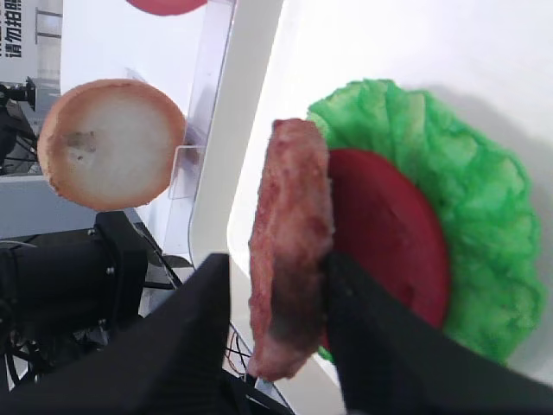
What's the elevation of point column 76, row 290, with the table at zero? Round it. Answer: around 5 cm
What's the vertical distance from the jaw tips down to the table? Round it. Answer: around 8 cm
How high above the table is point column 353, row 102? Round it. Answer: around 2 cm
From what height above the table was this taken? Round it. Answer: around 15 cm
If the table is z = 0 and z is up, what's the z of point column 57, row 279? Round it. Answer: around 6 cm
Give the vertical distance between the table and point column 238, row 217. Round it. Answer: around 0 cm
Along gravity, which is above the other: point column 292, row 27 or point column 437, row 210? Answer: point column 437, row 210
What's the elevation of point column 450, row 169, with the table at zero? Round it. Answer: around 2 cm
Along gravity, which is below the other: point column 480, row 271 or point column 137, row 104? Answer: point column 480, row 271
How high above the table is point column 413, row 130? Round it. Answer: around 2 cm
